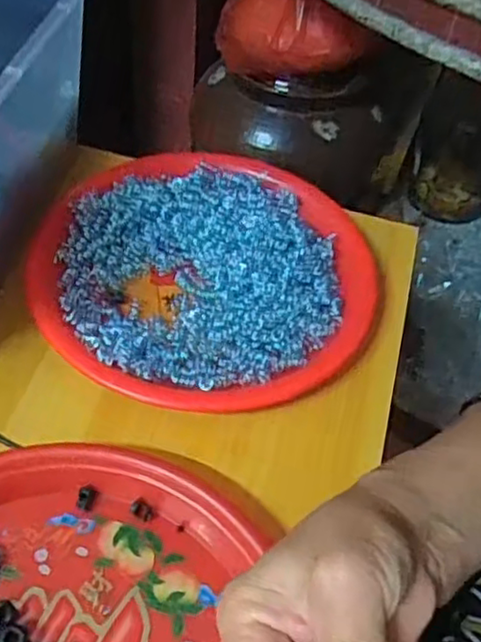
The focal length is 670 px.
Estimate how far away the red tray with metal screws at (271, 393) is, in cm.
45.7
